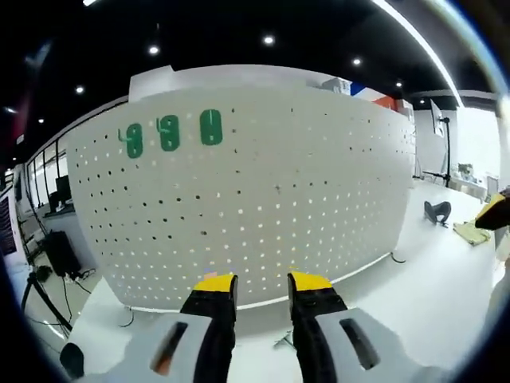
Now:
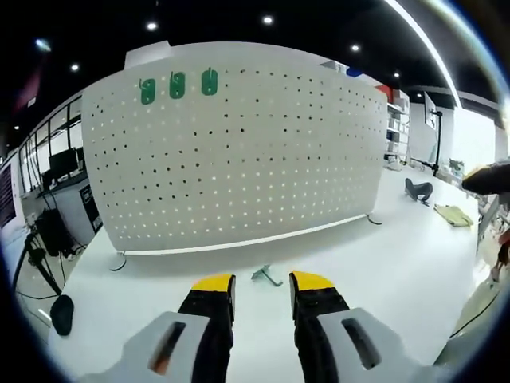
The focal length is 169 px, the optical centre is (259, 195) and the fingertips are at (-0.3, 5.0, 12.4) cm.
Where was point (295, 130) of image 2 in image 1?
[308, 170]
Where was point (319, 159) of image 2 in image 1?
[335, 200]
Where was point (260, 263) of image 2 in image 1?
[281, 328]
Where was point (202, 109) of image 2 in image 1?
[204, 165]
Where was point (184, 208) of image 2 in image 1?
[189, 264]
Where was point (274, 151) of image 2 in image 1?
[286, 200]
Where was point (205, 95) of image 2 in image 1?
[207, 145]
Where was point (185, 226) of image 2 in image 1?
[191, 281]
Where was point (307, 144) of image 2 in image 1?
[322, 184]
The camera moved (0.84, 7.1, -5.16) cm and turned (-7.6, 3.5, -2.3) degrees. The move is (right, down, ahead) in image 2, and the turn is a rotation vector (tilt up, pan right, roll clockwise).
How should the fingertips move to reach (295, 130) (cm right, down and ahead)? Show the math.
Same point in image 1: (308, 170)
Lens distortion: too large to triangulate
Depth ~ 28.4 cm
Right of the camera ~ 6.5 cm
Down from the camera ~ -11.7 cm
From the fingertips = (right, down, depth) - fingertips = (6.5, -11.7, 28.4) - (-0.3, 5.0, 12.4) = (6.8, -16.7, 16.0) cm
Would the fingertips close on that exact spot? no
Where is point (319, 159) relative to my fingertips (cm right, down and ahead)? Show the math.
Same point in image 1: (335, 200)
Lens distortion: too large to triangulate
Depth ~ 32.2 cm
Right of the camera ~ 12.1 cm
Down from the camera ~ -7.2 cm
From the fingertips = (right, down, depth) - fingertips = (12.1, -7.2, 32.2) - (-0.3, 5.0, 12.4) = (12.4, -12.2, 19.8) cm
Would the fingertips close on that exact spot? no
